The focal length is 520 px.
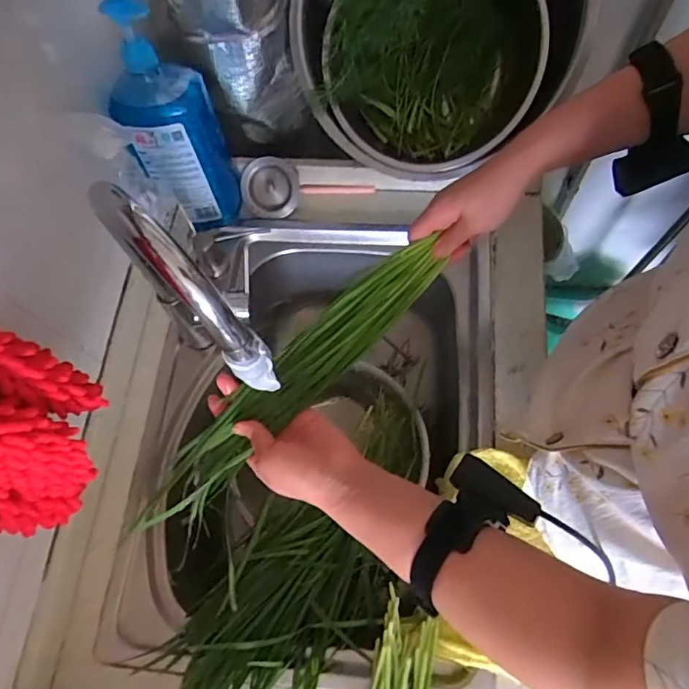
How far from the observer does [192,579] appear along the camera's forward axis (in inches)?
24.04

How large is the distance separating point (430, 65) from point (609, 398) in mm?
513

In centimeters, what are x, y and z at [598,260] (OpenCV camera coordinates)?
(68.1, -22.4, 140.0)

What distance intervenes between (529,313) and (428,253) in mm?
216

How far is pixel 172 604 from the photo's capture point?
1.923 ft

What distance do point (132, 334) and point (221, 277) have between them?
0.14 metres

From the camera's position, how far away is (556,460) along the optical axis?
0.46 meters

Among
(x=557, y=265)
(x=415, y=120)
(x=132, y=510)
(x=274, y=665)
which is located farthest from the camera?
(x=557, y=265)

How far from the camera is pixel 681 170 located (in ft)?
1.55

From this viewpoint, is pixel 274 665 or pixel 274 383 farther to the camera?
pixel 274 665

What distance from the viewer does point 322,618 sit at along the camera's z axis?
0.58 m

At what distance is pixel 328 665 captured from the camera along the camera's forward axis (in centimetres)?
54.3

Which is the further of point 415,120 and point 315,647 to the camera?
point 415,120

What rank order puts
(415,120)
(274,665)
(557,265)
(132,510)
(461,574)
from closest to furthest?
(461,574) < (274,665) < (132,510) < (415,120) < (557,265)

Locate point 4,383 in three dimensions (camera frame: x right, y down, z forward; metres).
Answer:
(-0.224, 0.026, 0.342)

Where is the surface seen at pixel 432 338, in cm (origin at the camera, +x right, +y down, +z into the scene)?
(14.5, -1.0, 86.0)

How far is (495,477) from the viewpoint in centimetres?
41.1

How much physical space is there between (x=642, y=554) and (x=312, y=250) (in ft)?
1.78

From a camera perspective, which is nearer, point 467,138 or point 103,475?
point 103,475

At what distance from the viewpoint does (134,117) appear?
1.924 ft

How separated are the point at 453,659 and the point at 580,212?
42.38 inches

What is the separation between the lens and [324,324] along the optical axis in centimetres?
51.9
